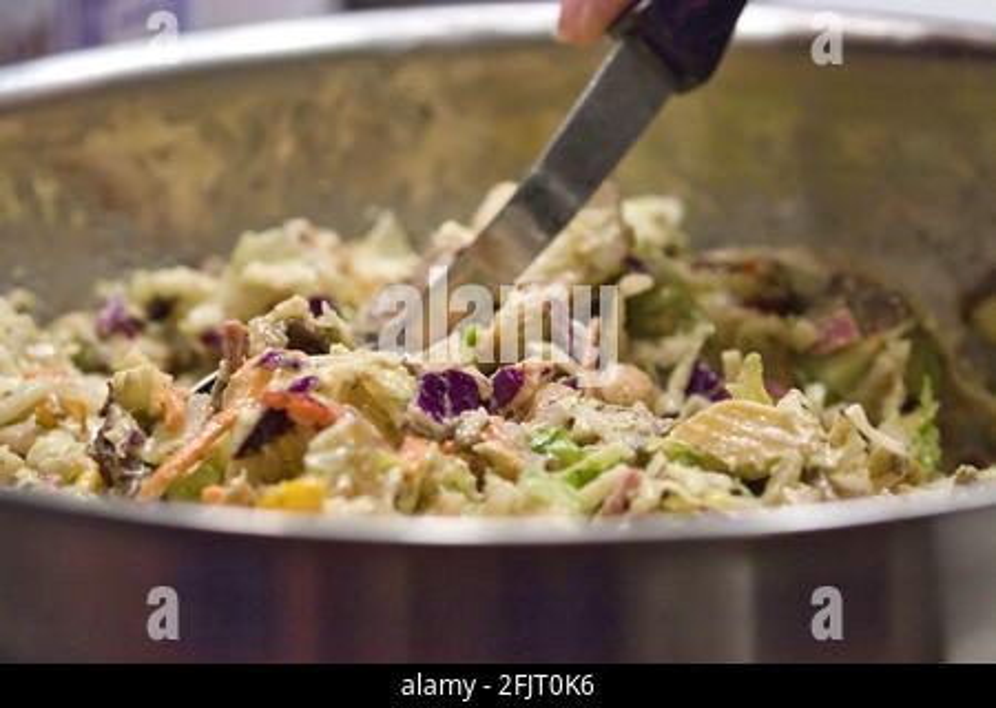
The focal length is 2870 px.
Tell me which of the stainless steel blade near (x=569, y=167) and the purple cabbage piece near (x=448, y=394) sits nearer to the lens.
=> the purple cabbage piece
How far is the green lettuce piece near (x=928, y=430) beyond the shredded carrot near (x=189, y=454) as seen from the camera?
=> 17.5 centimeters
Checking: how far is point (x=977, y=363) from my camera right now?
=> 102.3 centimeters
camera distance: point (x=886, y=202) less than point (x=65, y=574)?
=> nope
Range to point (x=461, y=202)?
=> 108.8 centimeters
Find the real distance, not the image one, between the green lettuce piece near (x=928, y=430) and the purple cabbage piece near (x=448, y=394).
=> 21.3 centimeters
So how far is point (x=461, y=202) from the stainless steel blade near (x=569, y=167)?
=> 15.1 centimeters
